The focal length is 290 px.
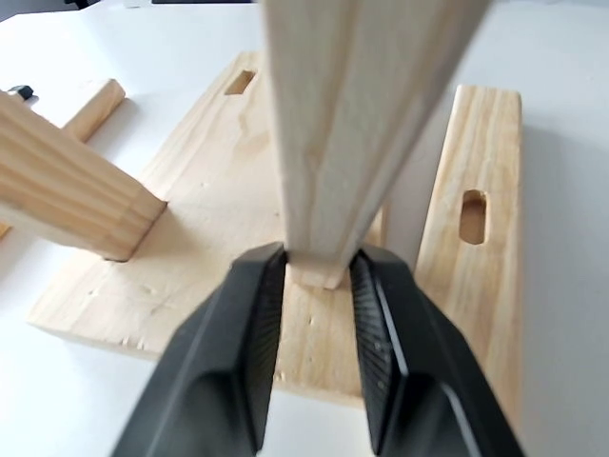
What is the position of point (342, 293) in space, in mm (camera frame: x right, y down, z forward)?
(12, 21, 112)

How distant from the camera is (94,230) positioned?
0.121 m

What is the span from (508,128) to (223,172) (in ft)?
0.513

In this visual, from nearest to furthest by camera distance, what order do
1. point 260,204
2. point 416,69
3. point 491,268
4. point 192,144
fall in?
point 416,69, point 491,268, point 260,204, point 192,144

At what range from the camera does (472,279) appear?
11.4 cm

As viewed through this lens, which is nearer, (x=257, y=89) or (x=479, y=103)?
(x=479, y=103)

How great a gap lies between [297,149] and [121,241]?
4.58 inches

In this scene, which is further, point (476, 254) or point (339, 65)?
point (476, 254)

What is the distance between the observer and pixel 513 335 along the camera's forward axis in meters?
0.101

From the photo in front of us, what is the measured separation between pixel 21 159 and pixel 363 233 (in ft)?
0.404

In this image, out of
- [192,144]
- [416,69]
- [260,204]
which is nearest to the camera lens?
[416,69]

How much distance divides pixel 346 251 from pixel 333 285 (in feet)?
0.109

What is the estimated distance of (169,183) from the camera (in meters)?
0.161

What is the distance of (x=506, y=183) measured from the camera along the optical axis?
13.7 centimetres

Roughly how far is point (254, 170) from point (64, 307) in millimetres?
108

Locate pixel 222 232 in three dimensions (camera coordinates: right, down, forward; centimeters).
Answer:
(-4.2, -0.4, 13.7)

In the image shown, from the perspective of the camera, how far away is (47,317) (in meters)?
0.126

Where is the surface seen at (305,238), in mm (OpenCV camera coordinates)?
(-1, -1, 76)

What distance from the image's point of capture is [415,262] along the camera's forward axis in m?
0.147

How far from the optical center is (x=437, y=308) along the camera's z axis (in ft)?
0.203

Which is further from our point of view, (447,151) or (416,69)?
(447,151)

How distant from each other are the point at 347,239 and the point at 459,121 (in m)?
0.135

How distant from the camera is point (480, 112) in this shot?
0.164 metres
